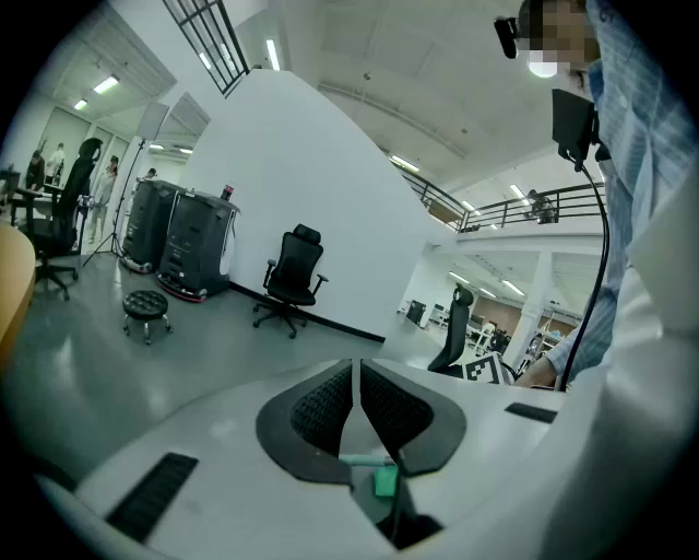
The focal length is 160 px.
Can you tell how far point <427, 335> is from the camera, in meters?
4.150 m.

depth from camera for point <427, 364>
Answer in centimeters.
226.2 cm.

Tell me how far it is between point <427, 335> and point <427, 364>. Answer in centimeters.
209.8 cm.

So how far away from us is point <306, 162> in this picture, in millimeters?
1903 mm.

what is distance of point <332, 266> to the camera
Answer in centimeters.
219.7 cm.

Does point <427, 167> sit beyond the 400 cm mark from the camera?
Yes.

